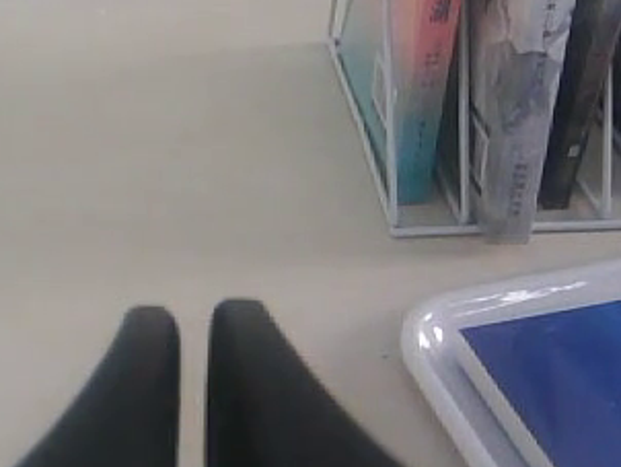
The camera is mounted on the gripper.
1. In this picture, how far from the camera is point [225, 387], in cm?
9.9
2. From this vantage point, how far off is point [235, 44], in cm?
60.2
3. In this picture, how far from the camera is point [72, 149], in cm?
50.0
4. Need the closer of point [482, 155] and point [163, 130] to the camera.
point [482, 155]
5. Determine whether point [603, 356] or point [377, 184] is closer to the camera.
point [603, 356]
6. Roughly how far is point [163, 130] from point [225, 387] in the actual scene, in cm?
43.1
